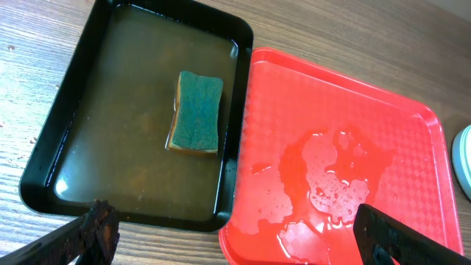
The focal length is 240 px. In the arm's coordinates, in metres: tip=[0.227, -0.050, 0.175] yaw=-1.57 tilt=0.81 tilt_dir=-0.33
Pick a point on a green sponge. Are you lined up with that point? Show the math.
Green sponge: pixel (197, 112)
Where the gripper would land if lowered vertically: (179, 210)
Error right in the picture ≈ 0.009 m
Error up in the picture ≈ 0.107 m
Picture right, in the arm's axes = (cos(yaw), sin(yaw)) = (cos(-1.57), sin(-1.57)) = (0.001, -1.000)
Picture up, in the arm's axes = (-sin(yaw), cos(yaw)) = (1.000, 0.001)
Move = error right * picture right + error up * picture up = 0.009 * (0.001, -1.000) + 0.107 * (1.000, 0.001) = (0.107, -0.009) m
New position = tip + move = (0.227, -0.050) + (0.107, -0.009) = (0.334, -0.059) m
Distance to move = sqrt(0.107^2 + (-0.009)^2) = 0.107 m
Lined up (within 0.02 m)? 0.107 >= 0.02, so no
